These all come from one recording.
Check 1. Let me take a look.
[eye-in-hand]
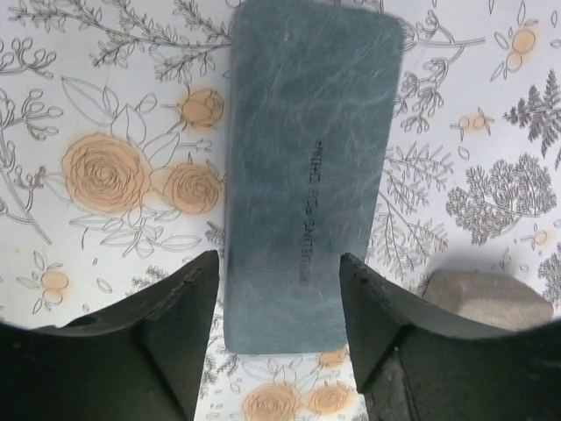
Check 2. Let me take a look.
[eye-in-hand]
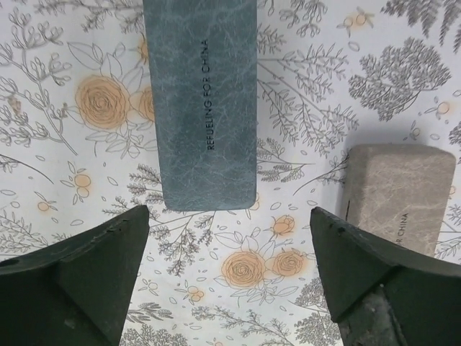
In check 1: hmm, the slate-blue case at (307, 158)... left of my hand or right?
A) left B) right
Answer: B)
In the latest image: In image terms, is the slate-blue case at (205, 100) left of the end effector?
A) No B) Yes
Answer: B)
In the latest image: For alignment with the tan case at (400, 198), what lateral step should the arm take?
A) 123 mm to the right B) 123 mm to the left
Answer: A)
